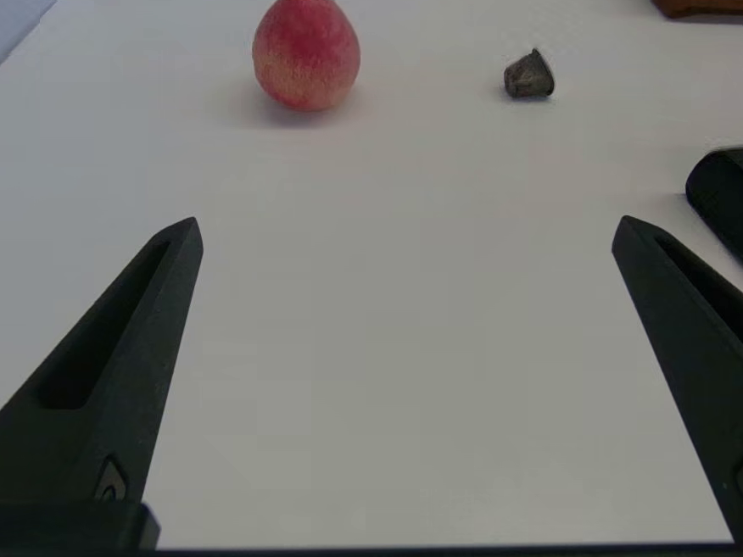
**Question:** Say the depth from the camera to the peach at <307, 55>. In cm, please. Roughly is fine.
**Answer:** ~35 cm

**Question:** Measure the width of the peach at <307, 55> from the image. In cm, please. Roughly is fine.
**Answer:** ~7 cm

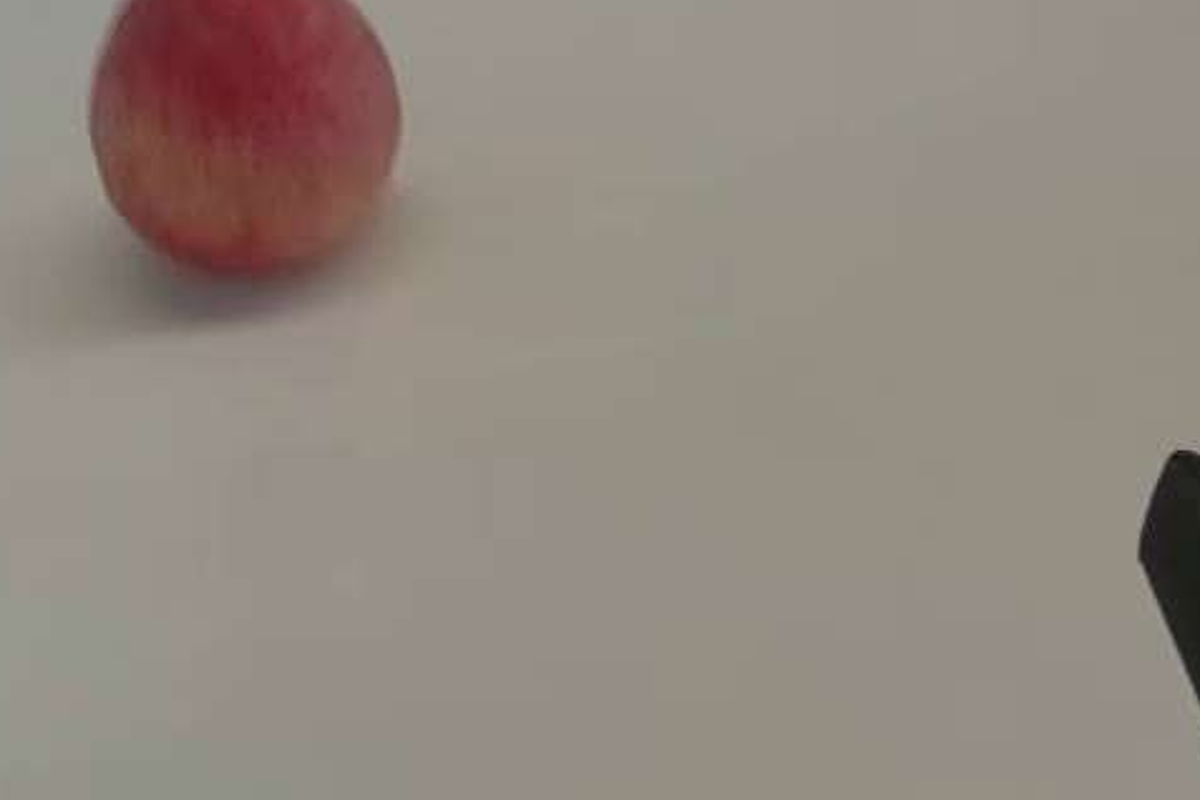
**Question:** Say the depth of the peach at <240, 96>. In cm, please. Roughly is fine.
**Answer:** ~36 cm

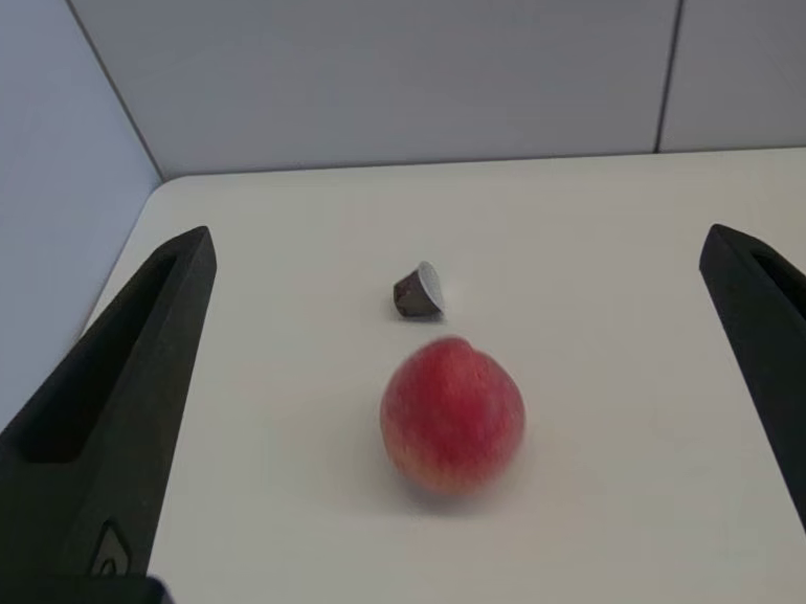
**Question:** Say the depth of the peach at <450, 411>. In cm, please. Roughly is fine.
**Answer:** ~32 cm

